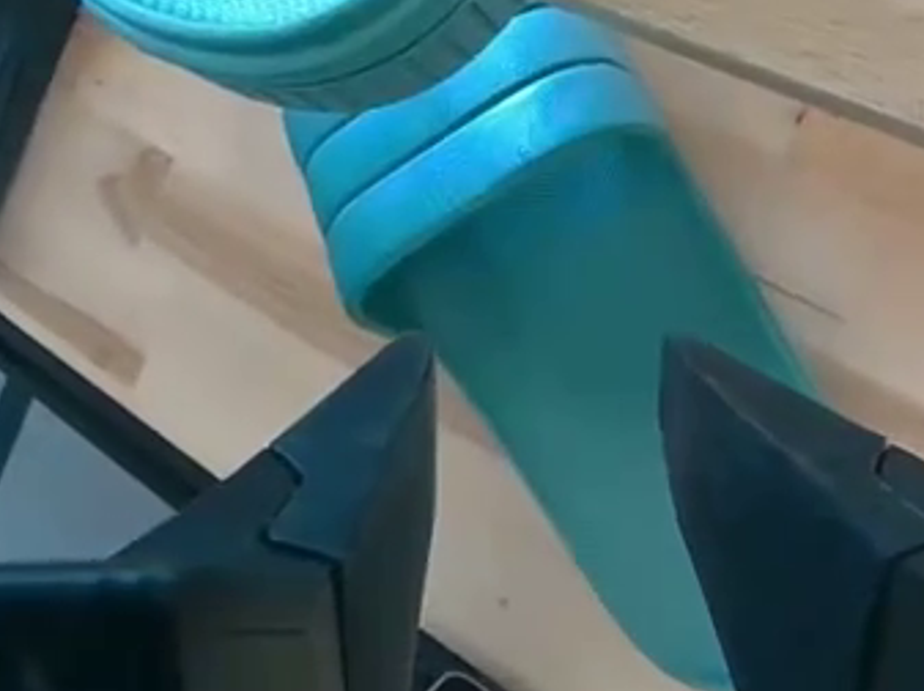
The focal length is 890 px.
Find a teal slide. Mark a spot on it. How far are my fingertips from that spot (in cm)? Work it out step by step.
Where the fingertips would meet: pixel (571, 372), depth ≈ 10.9 cm
Teal slide: pixel (527, 239), depth ≈ 28.0 cm
Ahead = object depth - fingertip depth = 28.0 - 10.9 = 17.1 cm
Right of the fingertips ≈ 0.3 cm
Down from the fingertips ≈ -1.2 cm
Distance = sqrt(ahead^2 + right^2 + down^2) = sqrt(17.1^2 + 0.3^2 + (-1.2)^2) = 17.1 cm
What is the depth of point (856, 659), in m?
0.063
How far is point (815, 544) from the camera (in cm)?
6.8
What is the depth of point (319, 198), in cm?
24.8
